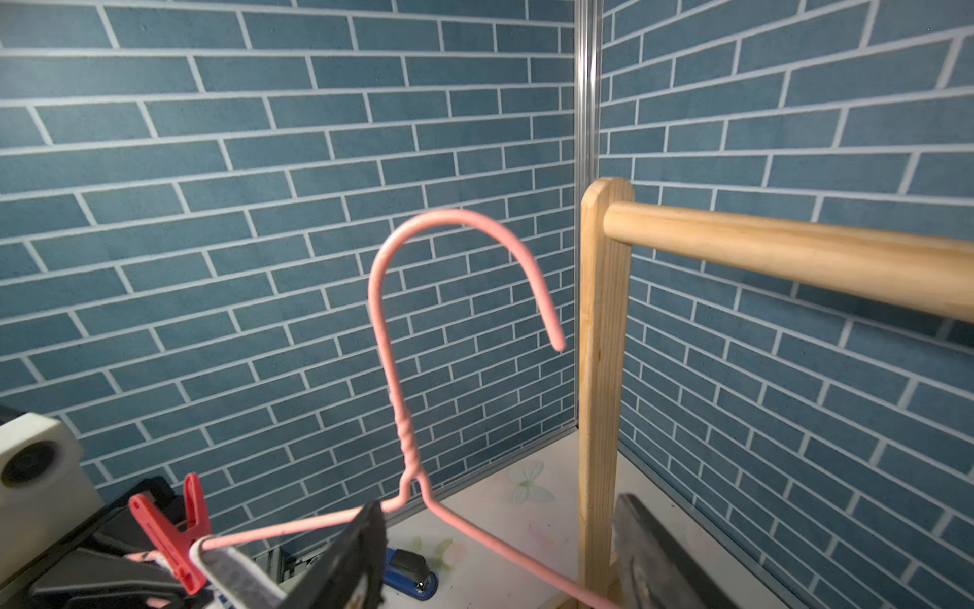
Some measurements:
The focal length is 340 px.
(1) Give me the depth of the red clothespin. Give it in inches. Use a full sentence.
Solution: The scene depth at the red clothespin is 7.3 in.
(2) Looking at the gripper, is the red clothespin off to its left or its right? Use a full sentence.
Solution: Compared with the jaws, the red clothespin is off to the left.
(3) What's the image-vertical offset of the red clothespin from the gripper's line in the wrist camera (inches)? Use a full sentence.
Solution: Looking through the wrist camera, the vertical separation between the gripper's forward line and the red clothespin is 3.8 in down.
